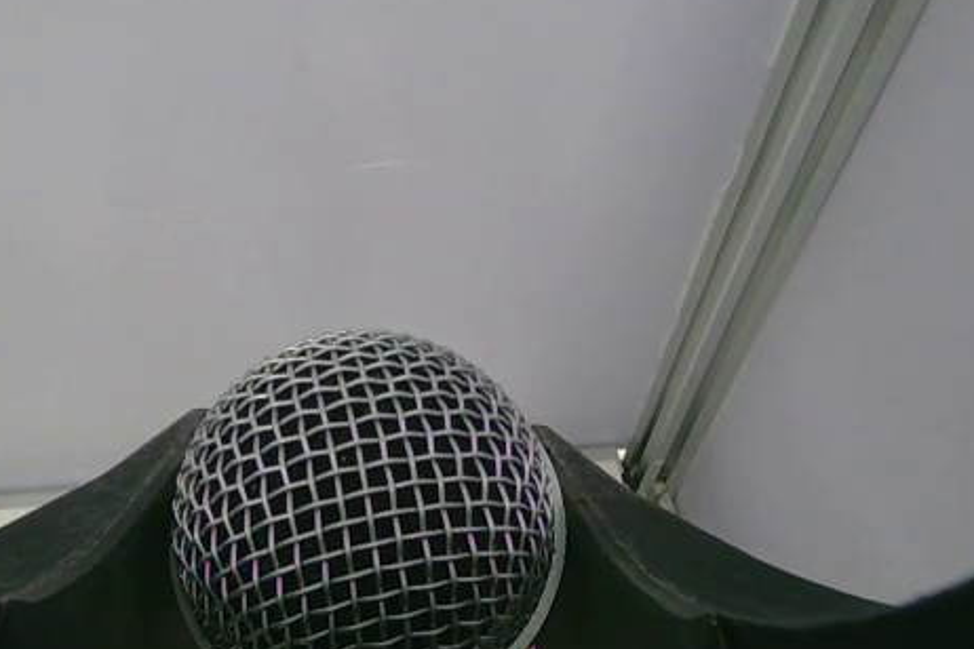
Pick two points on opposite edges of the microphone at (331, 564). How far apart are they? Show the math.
True size ≈ 4.8 cm
Endpoints: (173, 505), (532, 640)
Size in the image = √((532 - 173)² + (640 - 505)²) = 384 px
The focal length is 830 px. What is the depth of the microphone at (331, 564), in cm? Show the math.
Depth = focal length × true size / size in the image = 830 × 4.8 / 384 = 10.4 cm
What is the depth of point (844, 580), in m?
0.356
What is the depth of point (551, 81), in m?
0.338
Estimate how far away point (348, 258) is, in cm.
40.7
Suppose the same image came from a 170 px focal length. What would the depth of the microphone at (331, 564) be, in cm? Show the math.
Depth = focal length × true size / size in the image = 170 × 4.8 / 384 = 2.1 cm
